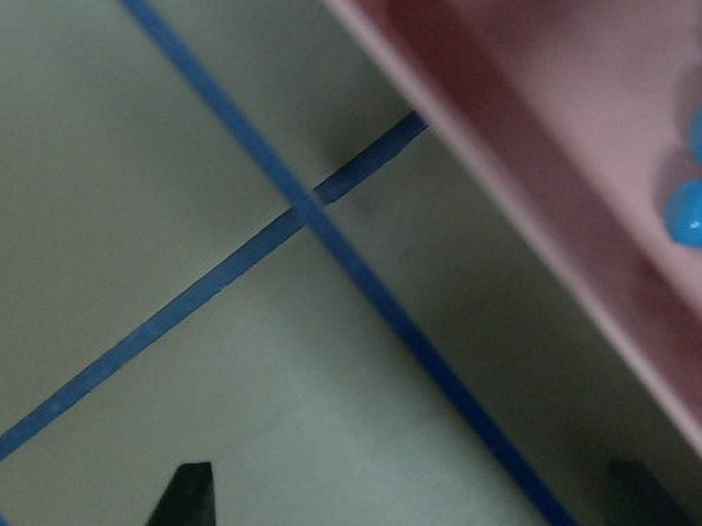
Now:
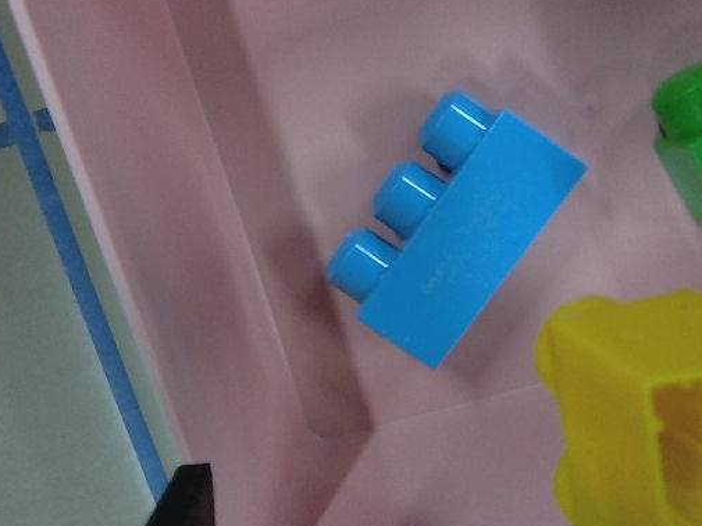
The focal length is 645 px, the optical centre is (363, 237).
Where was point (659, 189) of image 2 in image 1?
out of view
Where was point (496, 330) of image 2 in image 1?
out of view
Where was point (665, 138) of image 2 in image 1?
out of view
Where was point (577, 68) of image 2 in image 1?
out of view
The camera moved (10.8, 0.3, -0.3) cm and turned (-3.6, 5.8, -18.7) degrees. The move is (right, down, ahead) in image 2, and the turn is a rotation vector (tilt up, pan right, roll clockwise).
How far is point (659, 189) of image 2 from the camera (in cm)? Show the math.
In image 1: out of view, so can't triangulate
Depth by eye ~ 26.5 cm
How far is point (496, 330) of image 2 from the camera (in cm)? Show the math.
In image 1: out of view, so can't triangulate
Depth by eye ~ 28.0 cm
